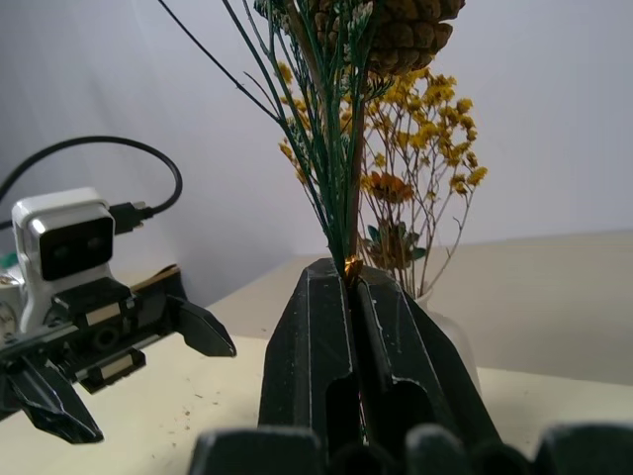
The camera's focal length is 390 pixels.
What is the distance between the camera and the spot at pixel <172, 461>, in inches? About 15.2 inches from the camera.
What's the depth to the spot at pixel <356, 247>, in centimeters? Depth: 9.0 centimeters.
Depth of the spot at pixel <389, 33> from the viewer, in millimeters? About 106 millimeters from the camera.
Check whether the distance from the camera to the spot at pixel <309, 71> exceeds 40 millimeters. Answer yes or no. yes
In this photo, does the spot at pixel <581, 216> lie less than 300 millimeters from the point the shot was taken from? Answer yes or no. no
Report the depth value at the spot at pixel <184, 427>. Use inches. I'd say 17.2 inches.
